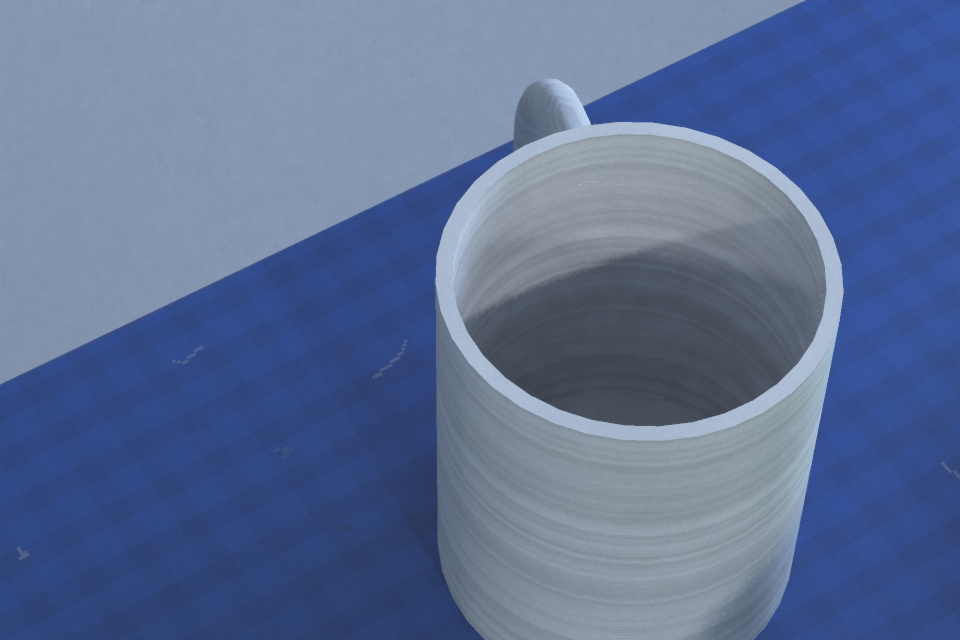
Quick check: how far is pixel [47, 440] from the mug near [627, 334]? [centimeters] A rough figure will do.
12 cm
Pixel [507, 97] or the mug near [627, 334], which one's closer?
the mug near [627, 334]
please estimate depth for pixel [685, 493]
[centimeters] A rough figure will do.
45 cm
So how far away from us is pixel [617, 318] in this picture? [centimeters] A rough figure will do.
52 cm
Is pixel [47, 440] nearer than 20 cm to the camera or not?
no
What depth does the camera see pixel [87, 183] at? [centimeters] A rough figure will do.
160 cm
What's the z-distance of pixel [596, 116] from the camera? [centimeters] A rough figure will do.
59 cm
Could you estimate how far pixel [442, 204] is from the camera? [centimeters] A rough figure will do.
58 cm
